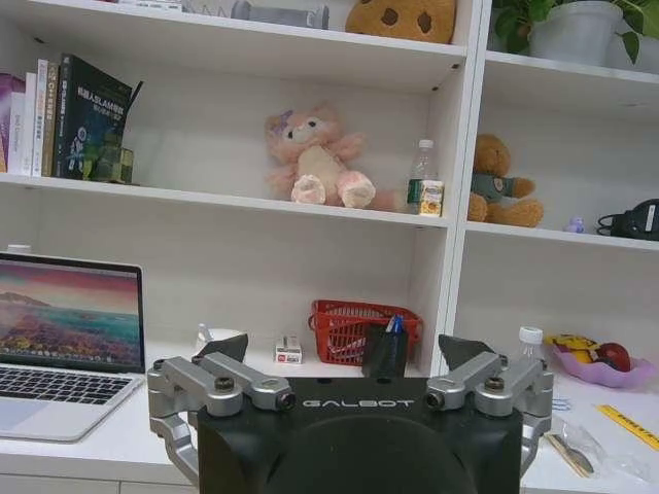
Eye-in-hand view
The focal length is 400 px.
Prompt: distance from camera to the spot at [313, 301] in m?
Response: 1.005

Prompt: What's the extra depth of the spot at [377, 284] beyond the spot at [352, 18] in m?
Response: 0.175

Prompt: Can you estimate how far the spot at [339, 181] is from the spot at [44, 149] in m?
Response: 0.617

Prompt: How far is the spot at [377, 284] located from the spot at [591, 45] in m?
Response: 0.702

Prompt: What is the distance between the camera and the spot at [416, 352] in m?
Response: 0.942

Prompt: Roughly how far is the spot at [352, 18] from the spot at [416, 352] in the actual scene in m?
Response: 0.771

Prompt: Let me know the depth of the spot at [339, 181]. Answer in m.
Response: 0.902

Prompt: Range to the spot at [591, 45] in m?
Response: 0.832

